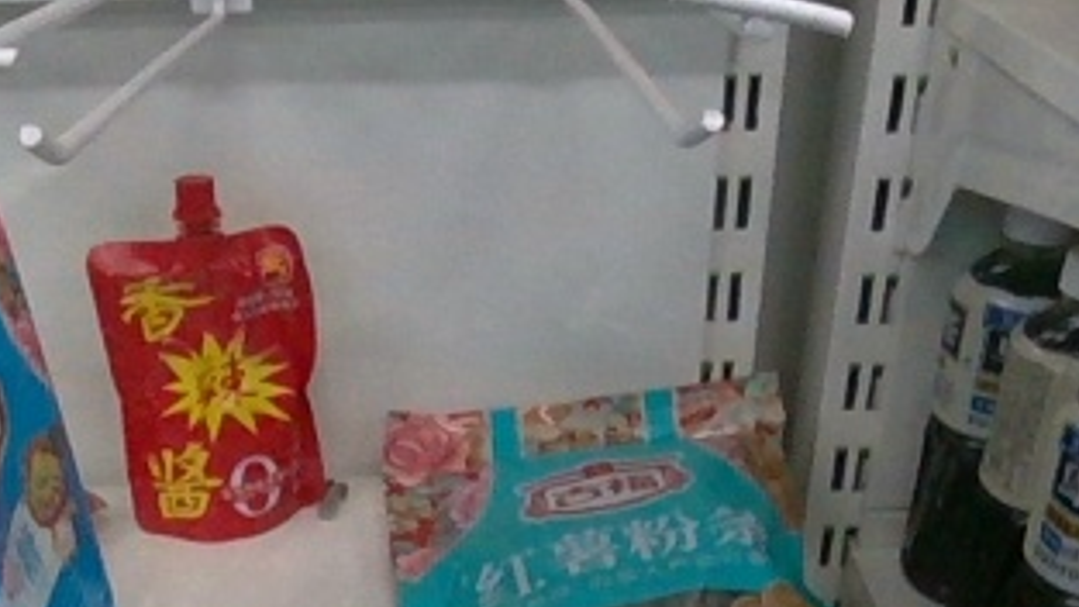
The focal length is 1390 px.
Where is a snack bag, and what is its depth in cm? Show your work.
Pixel: (201, 308)
Edge pixels: (179, 177), (249, 533)
Span in the image = sqrt((249 - 179)^2 + (533 - 177)^2) = 363 px
True span: about 17.8 cm
Depth = focal length * true span / span in the image = 1390 * 17.8 / 363 = 68.2 cm
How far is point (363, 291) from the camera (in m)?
0.690
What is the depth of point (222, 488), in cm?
67.3
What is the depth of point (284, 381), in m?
0.666
